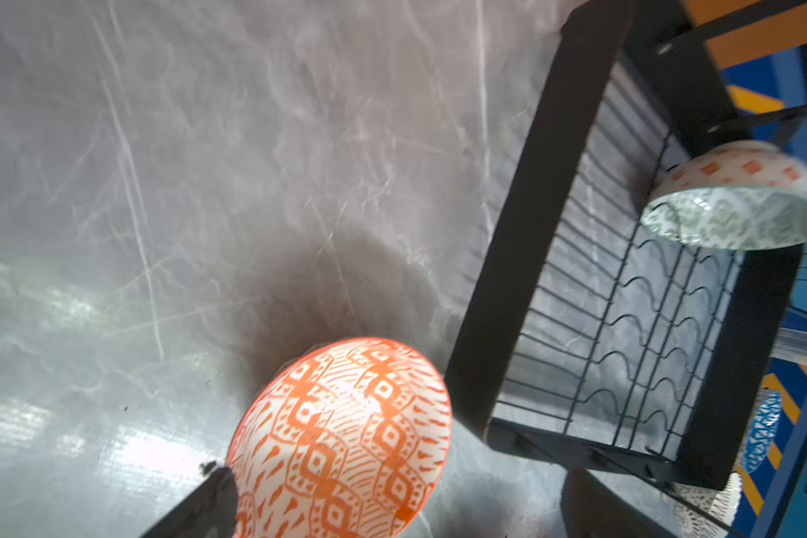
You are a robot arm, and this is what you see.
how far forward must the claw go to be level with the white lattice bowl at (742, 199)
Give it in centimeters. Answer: approx. 23.7 cm
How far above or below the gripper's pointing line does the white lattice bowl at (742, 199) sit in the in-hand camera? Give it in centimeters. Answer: up 2.5 cm
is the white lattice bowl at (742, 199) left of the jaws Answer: no
